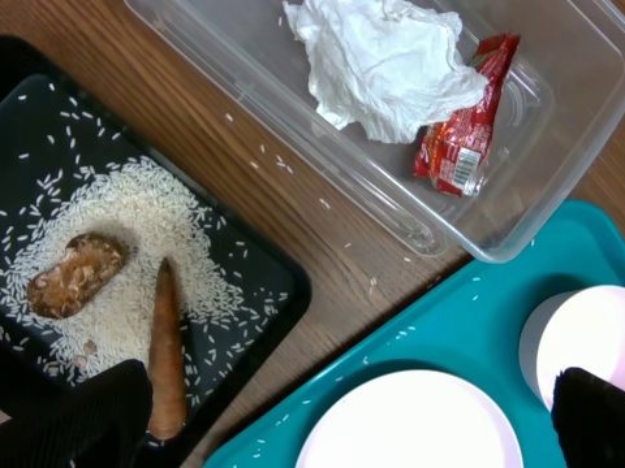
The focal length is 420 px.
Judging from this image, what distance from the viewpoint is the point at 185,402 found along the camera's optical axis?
1.013 feet

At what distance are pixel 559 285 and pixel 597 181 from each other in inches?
4.06

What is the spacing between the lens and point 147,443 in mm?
318

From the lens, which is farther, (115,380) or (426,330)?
(426,330)

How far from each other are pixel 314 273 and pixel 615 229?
0.866 ft

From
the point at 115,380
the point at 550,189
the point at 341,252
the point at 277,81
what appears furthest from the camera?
the point at 341,252

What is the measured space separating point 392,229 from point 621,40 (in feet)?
0.669

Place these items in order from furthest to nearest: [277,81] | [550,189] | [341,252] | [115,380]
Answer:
1. [341,252]
2. [277,81]
3. [550,189]
4. [115,380]

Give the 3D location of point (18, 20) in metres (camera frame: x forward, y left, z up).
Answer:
(0.322, 0.208, 0.153)

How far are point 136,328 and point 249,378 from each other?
0.296 ft

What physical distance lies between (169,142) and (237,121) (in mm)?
52

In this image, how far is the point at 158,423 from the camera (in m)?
0.299

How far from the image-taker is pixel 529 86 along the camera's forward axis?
346 millimetres

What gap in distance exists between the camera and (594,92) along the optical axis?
280mm

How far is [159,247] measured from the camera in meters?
0.323

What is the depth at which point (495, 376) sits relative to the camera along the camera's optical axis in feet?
1.134

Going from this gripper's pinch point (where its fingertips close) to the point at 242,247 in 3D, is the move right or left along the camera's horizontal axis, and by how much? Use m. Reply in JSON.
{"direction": "left", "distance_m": 0.061}

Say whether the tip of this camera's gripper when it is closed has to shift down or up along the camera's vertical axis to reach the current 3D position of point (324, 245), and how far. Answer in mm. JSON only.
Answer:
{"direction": "up", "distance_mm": 25}

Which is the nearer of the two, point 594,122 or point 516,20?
point 594,122

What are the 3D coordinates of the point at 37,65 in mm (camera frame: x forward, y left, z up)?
(315, 192, 118)

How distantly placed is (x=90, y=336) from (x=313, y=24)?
27.4 cm

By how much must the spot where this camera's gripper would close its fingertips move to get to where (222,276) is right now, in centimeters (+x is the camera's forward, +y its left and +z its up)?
(23.3, 7.6, 0.2)

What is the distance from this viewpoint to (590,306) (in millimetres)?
337

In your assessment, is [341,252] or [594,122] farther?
[341,252]

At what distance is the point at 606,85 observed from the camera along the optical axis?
271mm

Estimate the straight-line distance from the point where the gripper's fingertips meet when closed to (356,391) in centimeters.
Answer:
24.1

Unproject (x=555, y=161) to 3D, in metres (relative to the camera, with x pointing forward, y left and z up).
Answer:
(0.268, -0.163, 0.049)
